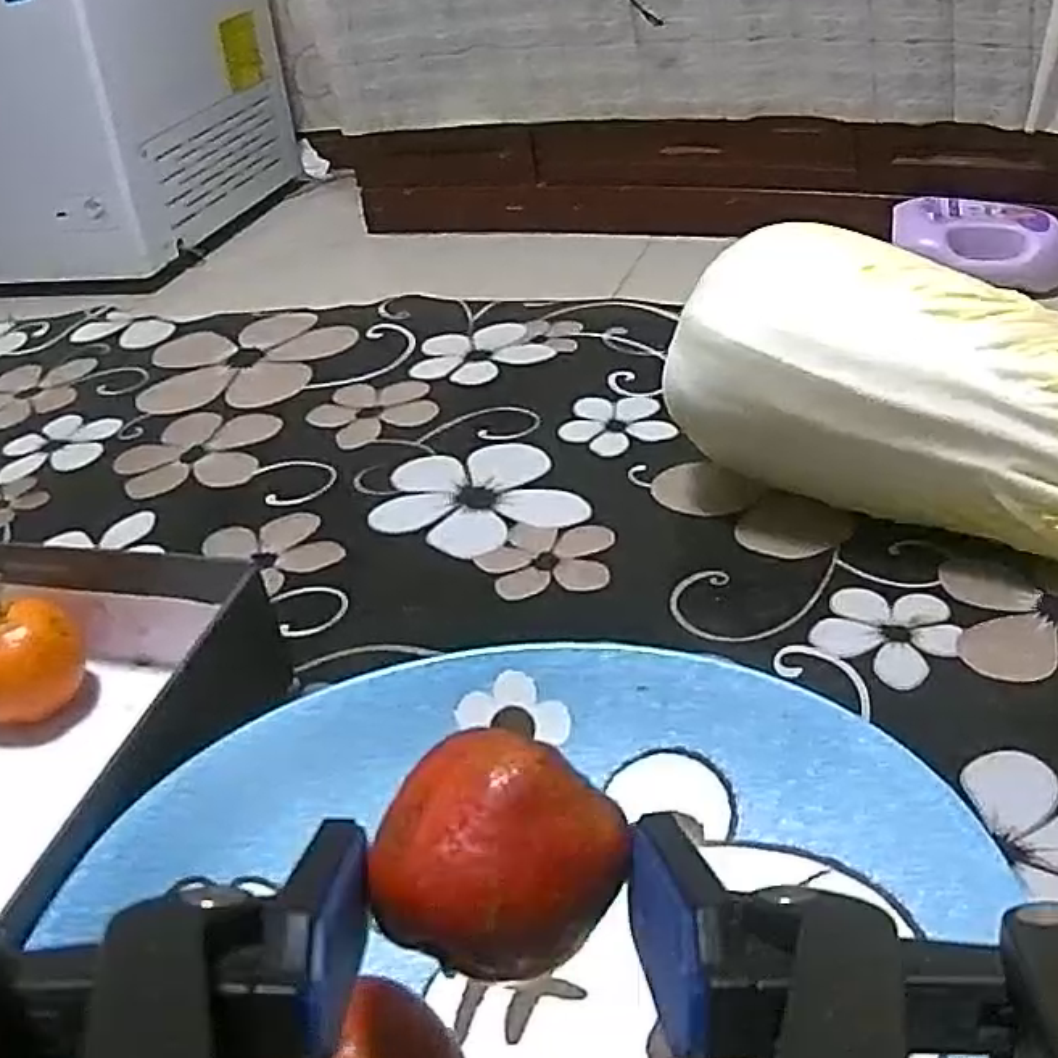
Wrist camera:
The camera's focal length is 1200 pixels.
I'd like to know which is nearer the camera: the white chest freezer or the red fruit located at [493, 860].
the red fruit
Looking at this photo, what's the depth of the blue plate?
approximately 259 mm
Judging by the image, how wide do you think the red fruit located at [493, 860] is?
approximately 28 mm
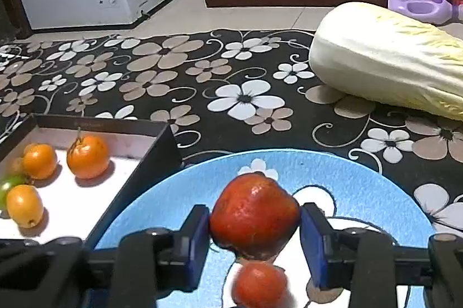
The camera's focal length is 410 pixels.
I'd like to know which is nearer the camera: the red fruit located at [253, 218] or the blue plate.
the red fruit
